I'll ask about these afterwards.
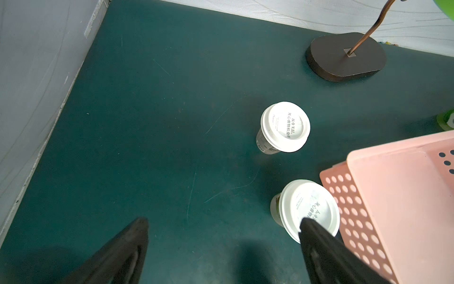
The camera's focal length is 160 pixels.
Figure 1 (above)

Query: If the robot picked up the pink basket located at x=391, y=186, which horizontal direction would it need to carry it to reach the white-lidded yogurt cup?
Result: Left.
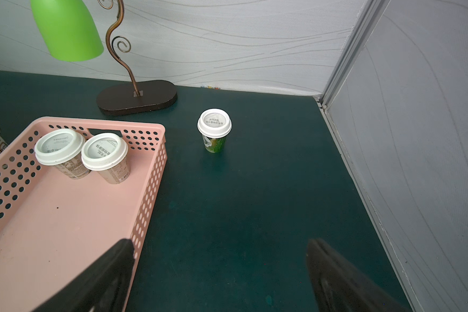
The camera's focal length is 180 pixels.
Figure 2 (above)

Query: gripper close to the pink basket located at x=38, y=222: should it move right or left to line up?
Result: Left.
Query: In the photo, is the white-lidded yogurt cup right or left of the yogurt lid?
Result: Left.
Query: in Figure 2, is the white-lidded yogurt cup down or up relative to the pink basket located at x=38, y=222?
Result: Up.
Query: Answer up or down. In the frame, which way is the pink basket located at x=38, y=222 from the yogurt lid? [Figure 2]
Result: Down.
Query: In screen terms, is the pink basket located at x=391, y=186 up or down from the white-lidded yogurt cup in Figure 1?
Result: Down.
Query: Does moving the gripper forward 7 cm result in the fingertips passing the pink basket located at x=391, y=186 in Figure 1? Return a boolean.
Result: False
